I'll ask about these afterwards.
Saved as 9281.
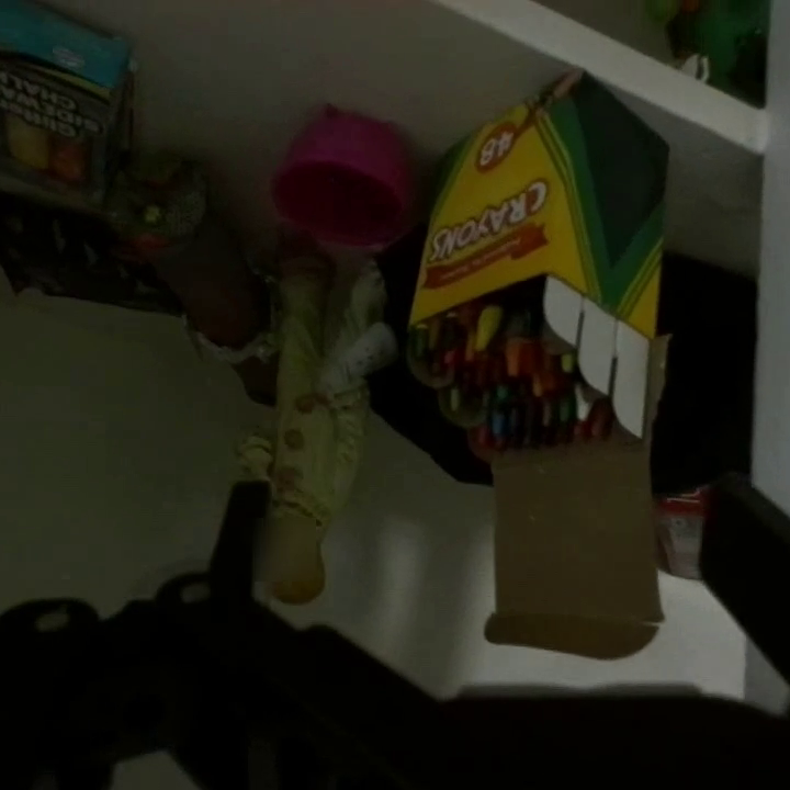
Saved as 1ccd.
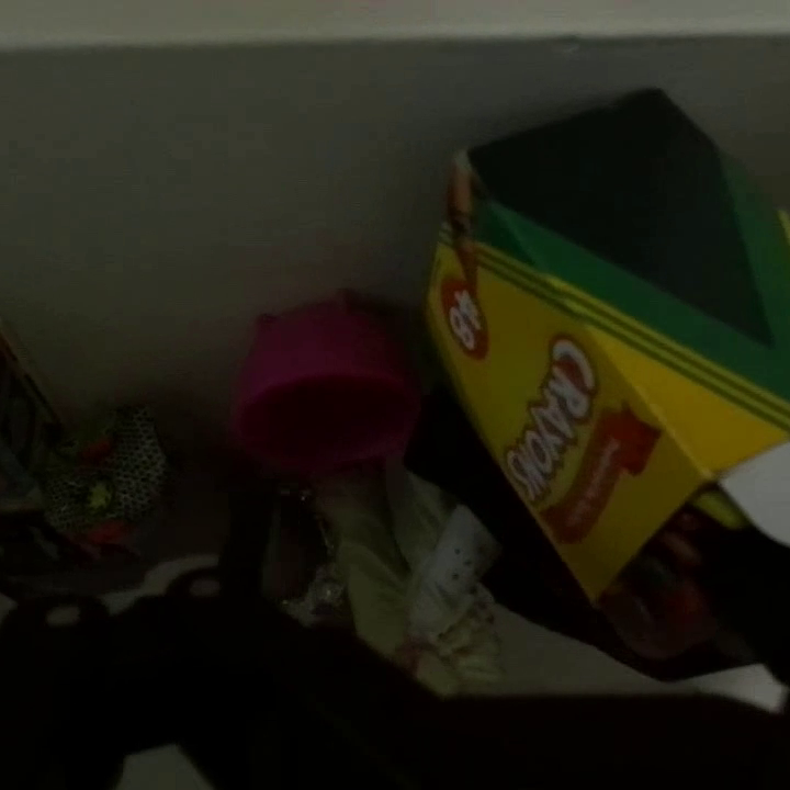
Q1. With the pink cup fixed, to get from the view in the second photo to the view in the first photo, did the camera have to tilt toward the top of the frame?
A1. No.

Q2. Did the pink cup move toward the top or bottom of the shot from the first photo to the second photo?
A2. Bottom.

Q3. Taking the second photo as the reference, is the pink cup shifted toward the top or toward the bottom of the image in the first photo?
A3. Toward the top.

